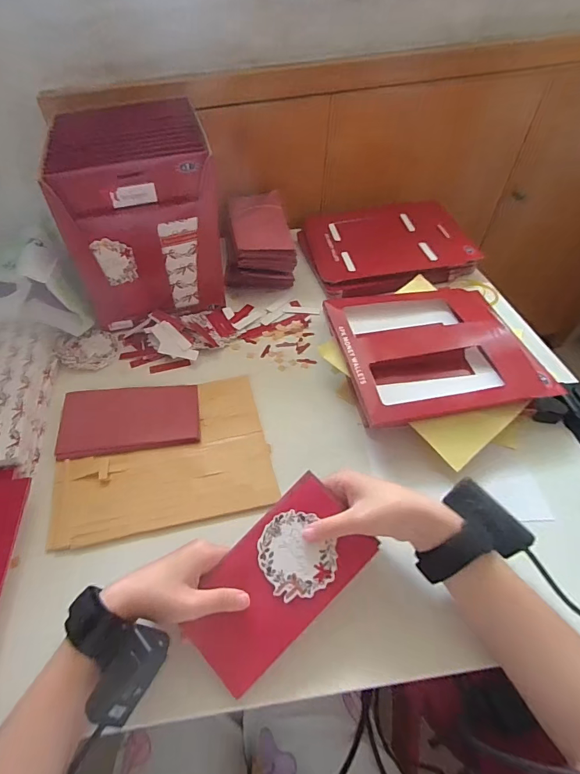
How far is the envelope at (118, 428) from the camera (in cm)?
52.5
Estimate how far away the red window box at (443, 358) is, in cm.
51.8
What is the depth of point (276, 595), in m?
0.35
